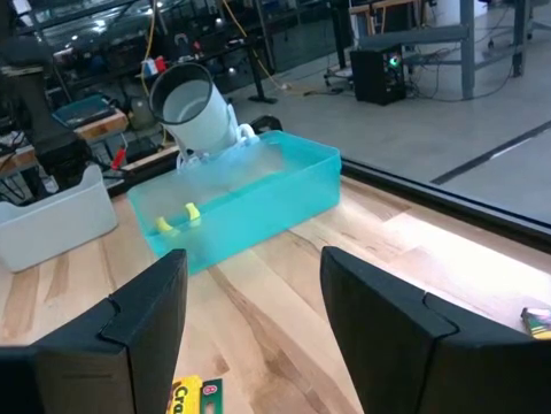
Please report the distance between the fingertips and the teal plastic tray seen at (258,199). Measure in m. Leave out the unit.
Answer: 0.313
